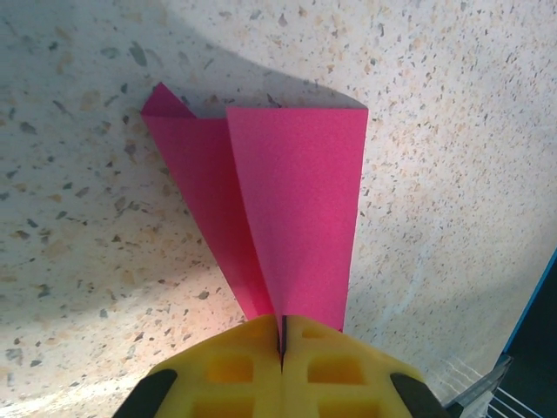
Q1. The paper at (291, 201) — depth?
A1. 11.5 cm

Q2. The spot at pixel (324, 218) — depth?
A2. 13.0 cm

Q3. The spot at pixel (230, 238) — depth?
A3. 10.5 cm

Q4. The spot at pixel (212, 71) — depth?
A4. 8.8 cm

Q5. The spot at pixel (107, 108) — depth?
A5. 7.6 cm

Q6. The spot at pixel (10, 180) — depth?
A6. 7.0 cm

